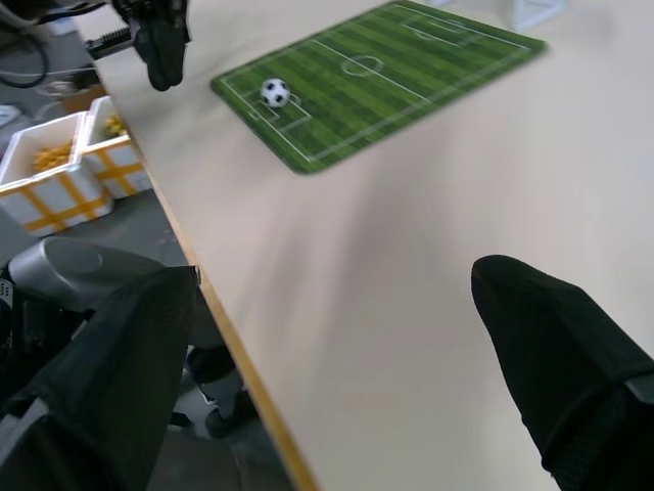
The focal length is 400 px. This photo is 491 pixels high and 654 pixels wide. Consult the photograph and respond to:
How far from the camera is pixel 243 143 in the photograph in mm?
312

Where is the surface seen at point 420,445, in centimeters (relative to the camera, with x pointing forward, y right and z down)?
(14.8, 3.7, 7.5)

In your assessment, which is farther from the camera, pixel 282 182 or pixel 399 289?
pixel 282 182

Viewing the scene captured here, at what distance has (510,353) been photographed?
0.277 feet

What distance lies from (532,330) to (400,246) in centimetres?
14.0

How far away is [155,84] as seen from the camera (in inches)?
11.31

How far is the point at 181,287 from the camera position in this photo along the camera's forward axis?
0.298 ft

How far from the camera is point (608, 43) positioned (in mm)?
303

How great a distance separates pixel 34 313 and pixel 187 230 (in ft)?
0.649

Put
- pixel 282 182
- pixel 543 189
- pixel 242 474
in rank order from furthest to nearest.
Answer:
1. pixel 242 474
2. pixel 282 182
3. pixel 543 189

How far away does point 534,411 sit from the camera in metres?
0.076

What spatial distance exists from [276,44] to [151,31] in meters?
0.173

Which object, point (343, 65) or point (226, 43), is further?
point (226, 43)

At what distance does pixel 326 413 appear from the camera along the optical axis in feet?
0.538

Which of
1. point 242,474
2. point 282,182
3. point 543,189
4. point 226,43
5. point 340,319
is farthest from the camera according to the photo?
point 226,43

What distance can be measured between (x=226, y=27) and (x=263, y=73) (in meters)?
0.161

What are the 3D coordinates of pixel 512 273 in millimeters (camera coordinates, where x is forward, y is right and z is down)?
(83, 40, 6)

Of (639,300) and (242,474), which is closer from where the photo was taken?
(639,300)

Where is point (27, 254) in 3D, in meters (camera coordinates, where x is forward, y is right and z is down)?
(0.416, -0.304, 0.011)

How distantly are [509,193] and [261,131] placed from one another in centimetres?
18.8

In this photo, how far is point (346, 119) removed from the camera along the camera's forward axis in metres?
0.305

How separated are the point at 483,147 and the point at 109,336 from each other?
0.244m

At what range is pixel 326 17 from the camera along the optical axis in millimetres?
448
